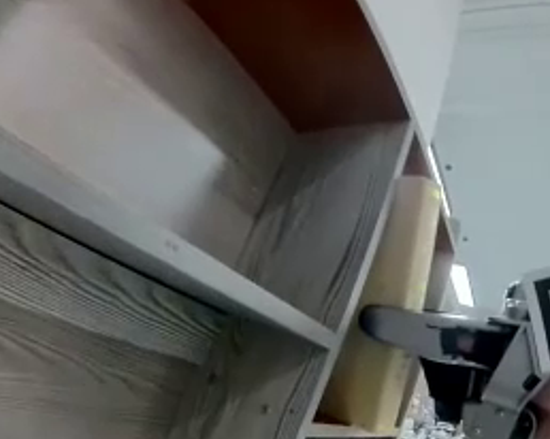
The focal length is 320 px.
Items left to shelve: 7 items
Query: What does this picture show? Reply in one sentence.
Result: It shows a tilted view of a wood-grain shelving unit, with a gripper near a pale yellow object in one of its compartments.
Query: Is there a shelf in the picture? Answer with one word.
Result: Yes
Query: What distance is the point at (401, 244) from the camera at, in cm? Digits only.
Result: 25.4
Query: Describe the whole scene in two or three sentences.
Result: A wooden shelving unit with grey wood-grain panels fills most of the view, seen at a tilt. A pale yellow, box-like object stands in a narrow compartment on the right, with part of a gripper in front of it. Behind the shelf is a light-coloured wall or ceiling with a bright light.
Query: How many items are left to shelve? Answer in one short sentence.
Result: There are 7 items left to shelve.
